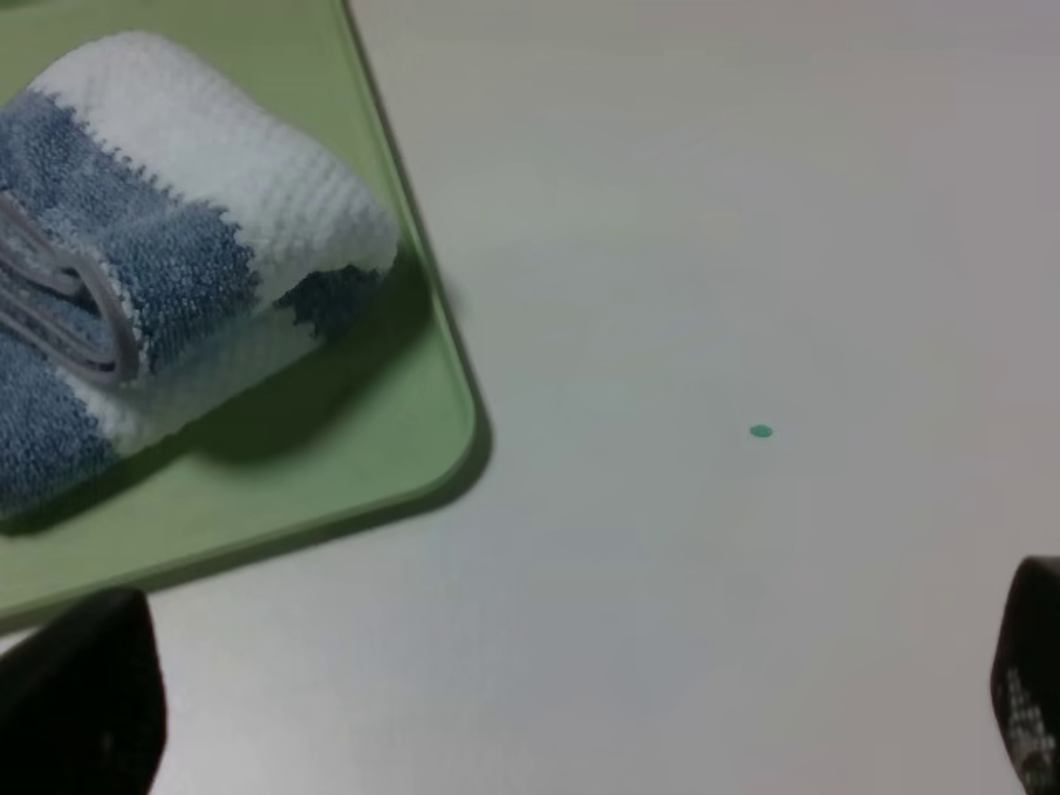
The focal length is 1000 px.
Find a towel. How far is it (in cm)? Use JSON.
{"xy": [189, 244], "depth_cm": 35.0}
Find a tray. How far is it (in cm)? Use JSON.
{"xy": [366, 434], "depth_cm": 40.5}
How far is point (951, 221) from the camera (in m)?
0.456
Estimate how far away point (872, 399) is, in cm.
40.8
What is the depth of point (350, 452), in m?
0.401
